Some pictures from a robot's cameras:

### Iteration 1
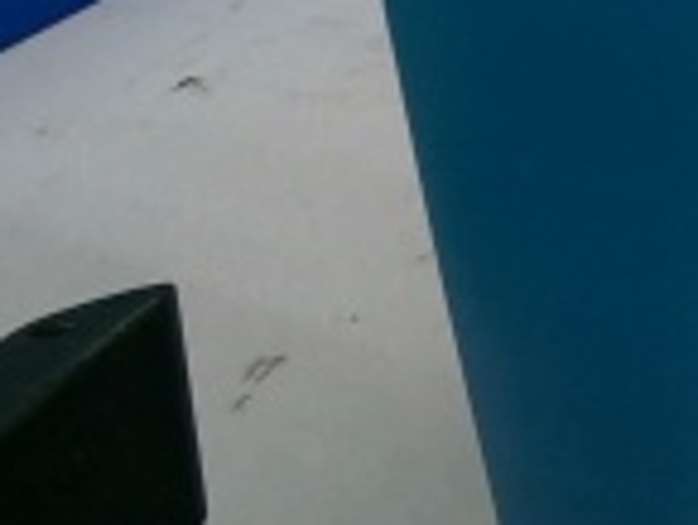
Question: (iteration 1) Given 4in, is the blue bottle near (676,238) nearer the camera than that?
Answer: Yes.

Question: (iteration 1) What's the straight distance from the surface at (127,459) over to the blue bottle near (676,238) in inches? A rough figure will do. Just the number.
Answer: 2


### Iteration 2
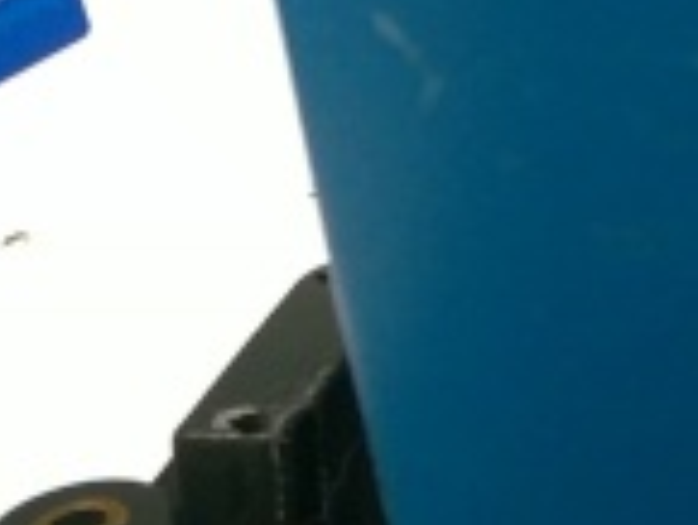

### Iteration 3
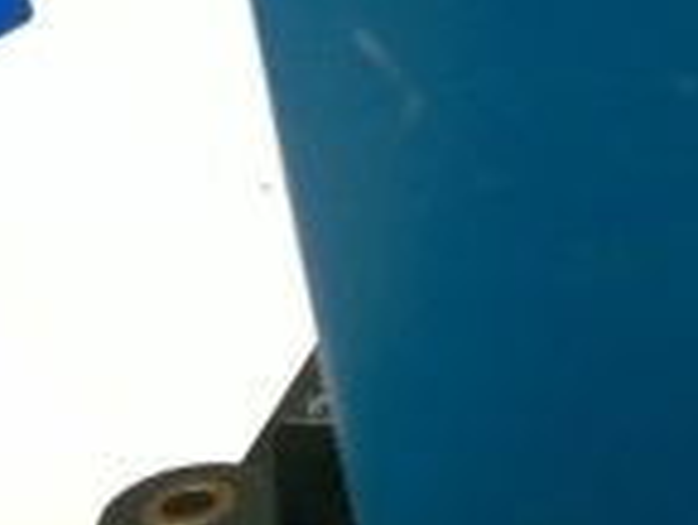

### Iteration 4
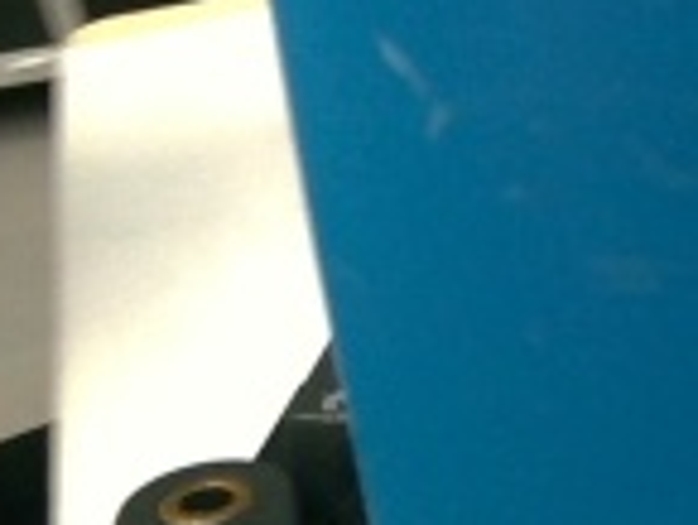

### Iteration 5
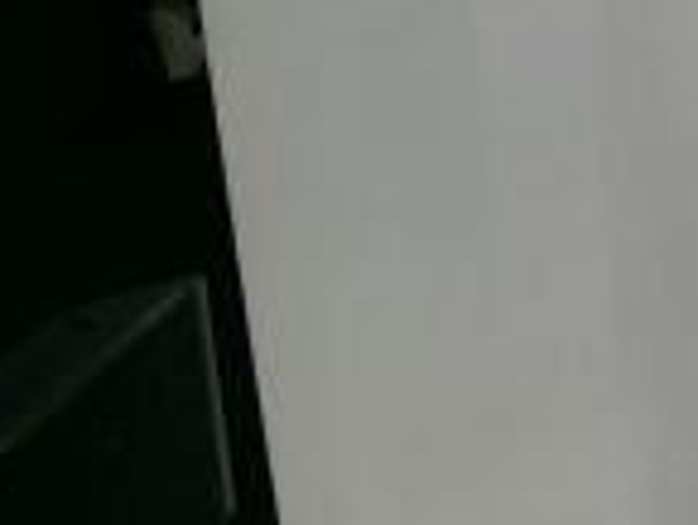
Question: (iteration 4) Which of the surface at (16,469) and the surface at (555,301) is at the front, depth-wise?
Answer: surface at (555,301)

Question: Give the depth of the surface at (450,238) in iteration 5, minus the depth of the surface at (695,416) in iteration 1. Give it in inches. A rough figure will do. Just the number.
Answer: 6

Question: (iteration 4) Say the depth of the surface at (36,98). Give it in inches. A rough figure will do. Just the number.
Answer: 87

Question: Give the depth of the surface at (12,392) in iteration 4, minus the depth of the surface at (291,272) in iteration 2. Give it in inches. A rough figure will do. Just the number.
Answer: 48

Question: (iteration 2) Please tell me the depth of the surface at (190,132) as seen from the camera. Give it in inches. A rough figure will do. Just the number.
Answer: 13

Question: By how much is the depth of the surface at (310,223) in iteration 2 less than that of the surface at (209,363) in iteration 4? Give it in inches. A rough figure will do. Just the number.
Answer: 2

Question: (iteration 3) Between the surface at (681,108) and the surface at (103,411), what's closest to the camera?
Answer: surface at (681,108)

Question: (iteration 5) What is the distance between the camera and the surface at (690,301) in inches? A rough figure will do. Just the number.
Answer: 9

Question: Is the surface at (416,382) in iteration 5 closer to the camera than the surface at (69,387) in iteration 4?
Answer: Yes.

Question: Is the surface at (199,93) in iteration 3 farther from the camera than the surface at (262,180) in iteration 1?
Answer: Yes.

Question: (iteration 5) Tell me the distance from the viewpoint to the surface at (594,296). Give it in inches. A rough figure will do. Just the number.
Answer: 9

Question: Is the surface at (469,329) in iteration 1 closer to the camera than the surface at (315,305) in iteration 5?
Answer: Yes.

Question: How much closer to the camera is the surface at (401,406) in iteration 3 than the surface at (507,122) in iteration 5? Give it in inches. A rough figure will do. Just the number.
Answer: 7

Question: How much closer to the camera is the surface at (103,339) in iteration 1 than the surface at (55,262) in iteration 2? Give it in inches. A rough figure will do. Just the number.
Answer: 8

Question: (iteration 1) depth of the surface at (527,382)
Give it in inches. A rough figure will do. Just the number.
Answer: 4

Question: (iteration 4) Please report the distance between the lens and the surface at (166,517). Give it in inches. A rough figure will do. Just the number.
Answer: 3

